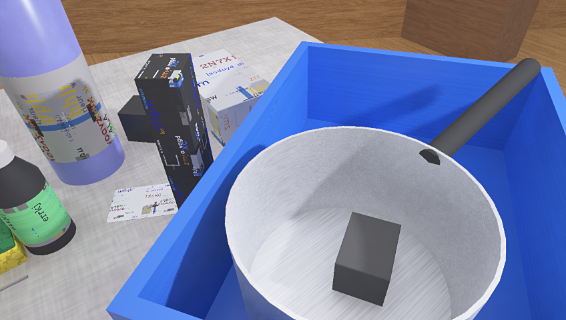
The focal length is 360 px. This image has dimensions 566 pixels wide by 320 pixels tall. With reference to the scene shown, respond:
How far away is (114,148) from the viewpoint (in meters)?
0.475

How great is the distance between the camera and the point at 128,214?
0.426 metres

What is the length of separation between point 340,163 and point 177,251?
18.8 centimetres

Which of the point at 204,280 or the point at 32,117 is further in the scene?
the point at 32,117

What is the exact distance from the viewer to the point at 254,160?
0.313 meters

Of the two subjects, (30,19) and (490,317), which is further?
(30,19)

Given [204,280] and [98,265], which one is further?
[98,265]

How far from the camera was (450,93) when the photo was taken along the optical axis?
18.11 inches

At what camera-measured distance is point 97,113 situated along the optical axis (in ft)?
1.429

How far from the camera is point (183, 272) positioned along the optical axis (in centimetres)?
26.9

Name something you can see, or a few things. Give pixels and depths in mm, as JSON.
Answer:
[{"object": "block", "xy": [366, 258], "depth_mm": 312}, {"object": "box", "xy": [175, 119], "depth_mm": 331}, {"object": "card", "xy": [142, 203], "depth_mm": 439}, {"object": "pot", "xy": [380, 181], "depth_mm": 374}]

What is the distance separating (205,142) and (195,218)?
136 millimetres

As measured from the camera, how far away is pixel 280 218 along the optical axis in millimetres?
391

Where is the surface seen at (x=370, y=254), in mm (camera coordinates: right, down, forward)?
(76, 82, 315)

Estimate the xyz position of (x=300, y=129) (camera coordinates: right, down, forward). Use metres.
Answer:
(0.025, -0.046, 0.529)

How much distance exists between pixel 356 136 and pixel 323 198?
89 millimetres

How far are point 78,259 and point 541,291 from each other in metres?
0.444

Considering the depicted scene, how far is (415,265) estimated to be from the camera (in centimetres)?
35.6
